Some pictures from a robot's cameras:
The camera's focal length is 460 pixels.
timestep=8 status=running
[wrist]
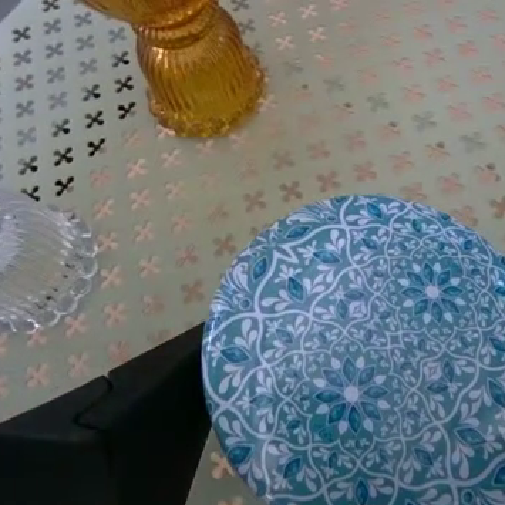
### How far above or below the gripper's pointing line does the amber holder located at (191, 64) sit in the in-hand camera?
up by 2.5 inches

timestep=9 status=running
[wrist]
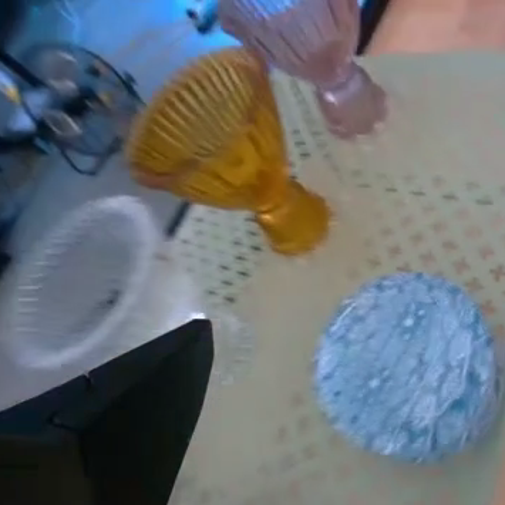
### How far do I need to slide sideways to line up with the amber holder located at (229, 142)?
left by 1.7 inches

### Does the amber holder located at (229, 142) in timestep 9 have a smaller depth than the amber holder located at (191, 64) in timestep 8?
nope

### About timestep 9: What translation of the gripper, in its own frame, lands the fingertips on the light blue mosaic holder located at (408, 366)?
right by 0.8 inches; down by 1.1 inches; forward by 1.3 inches

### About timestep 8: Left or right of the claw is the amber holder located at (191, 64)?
left

